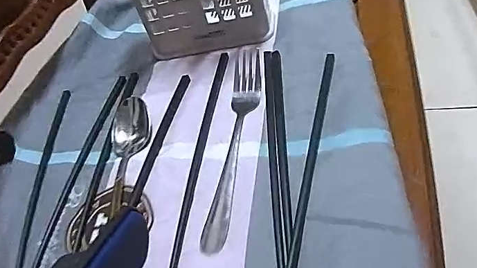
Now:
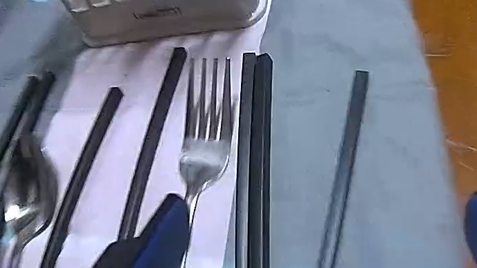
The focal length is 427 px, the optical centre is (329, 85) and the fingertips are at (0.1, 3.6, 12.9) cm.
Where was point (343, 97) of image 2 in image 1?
[321, 66]
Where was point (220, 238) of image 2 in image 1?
[258, 132]
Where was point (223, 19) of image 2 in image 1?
[249, 38]
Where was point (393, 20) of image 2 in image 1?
[348, 31]
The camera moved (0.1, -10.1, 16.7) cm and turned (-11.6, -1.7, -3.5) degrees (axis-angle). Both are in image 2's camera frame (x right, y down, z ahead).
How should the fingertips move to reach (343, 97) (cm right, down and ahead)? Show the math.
Match in image 1: (321, 66)
Lens distortion: small
Corrected for the turn = (321, 66) rotated by (11.6, 1.7, 3.5) degrees = (338, -23)
Parallax in y = -23 - 97 = -120 px
Pixels from centre = -23 - 85 = -108 px
Depth = (focal length * move down - pixels from centre * move ahead) / parallax = (427 * (-10.1) - (-108) * 16.7) / (-120) = (-4312.7 - (-1803.6)) / (-120) = -2509.1 / (-120) = 20.9 cm
Right of the camera = (x - centre x) * depth / focal length = (343 - 329) * 20.9 / 427 = 0.7 cm
Down from the camera = (y - centre y) * depth / focal length = (97 - 85) * 20.9 / 427 = 0.6 cm
From the fingertips = (right, down, depth) - fingertips = (0.7, 0.6, 20.9) - (0.1, 3.6, 12.9) = (0.6, -3.0, 8.0) cm
Would the fingertips close on that exact spot? no
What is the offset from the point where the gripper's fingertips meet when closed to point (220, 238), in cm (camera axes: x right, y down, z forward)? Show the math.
Match in image 1: (258, 132)
Lens distortion: significant, but it mostly cancels in the depth
Corrected for the turn = (258, 132) rotated by (11.6, 1.7, 3.5) degrees = (271, 41)
Parallax in y = 41 - 238 = -197 px
Pixels from centre = 41 - 85 = -44 px
Depth = (focal length * move down - pixels from centre * move ahead) / parallax = (427 * (-10.1) - (-44) * 16.7) / (-197) = (-4312.7 - (-734.8)) / (-197) = -3577.9 / (-197) = 18.2 cm
Right of the camera: about -5.0 cm
Down from the camera: about 7.0 cm
From the fingertips = (right, down, depth) - fingertips = (-5.0, 7.0, 18.2) - (0.1, 3.6, 12.9) = (-5.1, 3.4, 5.3) cm
Would the fingertips close on that exact spot? no
